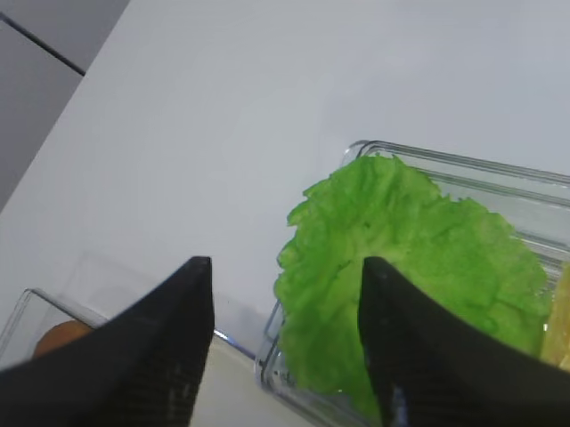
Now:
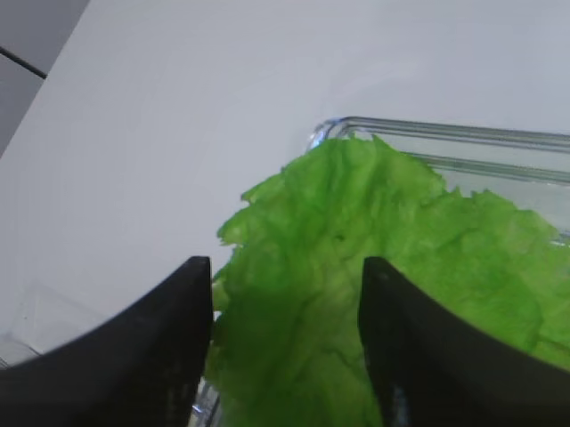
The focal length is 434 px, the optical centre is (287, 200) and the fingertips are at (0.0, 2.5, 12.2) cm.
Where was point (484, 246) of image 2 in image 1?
[464, 237]
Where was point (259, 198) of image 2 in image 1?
[313, 193]
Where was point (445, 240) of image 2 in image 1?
[438, 231]
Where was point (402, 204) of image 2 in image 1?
[409, 204]
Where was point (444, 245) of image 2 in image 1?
[437, 235]
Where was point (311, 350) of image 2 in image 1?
[343, 300]
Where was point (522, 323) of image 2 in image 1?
[486, 289]
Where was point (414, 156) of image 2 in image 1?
[419, 170]
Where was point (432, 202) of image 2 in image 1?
[430, 204]
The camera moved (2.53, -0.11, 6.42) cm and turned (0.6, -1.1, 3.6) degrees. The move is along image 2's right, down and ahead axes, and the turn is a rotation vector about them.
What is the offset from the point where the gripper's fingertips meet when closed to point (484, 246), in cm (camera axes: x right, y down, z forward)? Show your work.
Match in image 1: (464, 237)
Lens distortion: small
Corrected for the turn = (464, 237) rotated by (-0.6, 1.1, -3.6) degrees = (476, 230)
Parallax in y = 230 - 246 = -16 px
Pixels from centre = 230 - 200 = 30 px
Depth = (focal length * move down - pixels from centre * move ahead) / parallax = (434 * (-0.11) - 30 * 6.42) / (-16) = (-47.74 - 192.6) / (-16) = -240.34 / (-16) = 15.0 cm
Right of the camera = (x - centre x) * depth / focal length = (484 - 287) * 15.0 / 434 = 6.8 cm
Down from the camera = (y - centre y) * depth / focal length = (246 - 200) * 15.0 / 434 = 1.6 cm
Offset = (right, down, depth) - fingertips = (6.8, 1.6, 15.0) - (0.0, 2.5, 12.2) = (6.8, -0.9, 2.8) cm
Would closing now pinch that exact spot? no
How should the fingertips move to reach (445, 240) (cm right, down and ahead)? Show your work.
Match in image 1: (438, 231)
Lens distortion: small
Corrected for the turn = (438, 231) rotated by (-0.6, 1.1, -3.6) degrees = (449, 226)
Parallax in y = 226 - 240 = -14 px
Pixels from centre = 226 - 200 = 26 px
Depth = (focal length * move down - pixels from centre * move ahead) / parallax = (434 * (-0.11) - 26 * 6.42) / (-14) = (-47.74 - 166.92) / (-14) = -214.66 / (-14) = 15.3 cm
Right of the camera = (x - centre x) * depth / focal length = (445 - 287) * 15.3 / 434 = 5.6 cm
Down from the camera = (y - centre y) * depth / focal length = (240 - 200) * 15.3 / 434 = 1.4 cm
Offset = (right, down, depth) - fingertips = (5.6, 1.4, 15.3) - (0.0, 2.5, 12.2) = (5.6, -1.1, 3.1) cm
Would closing now pinch that exact spot? no
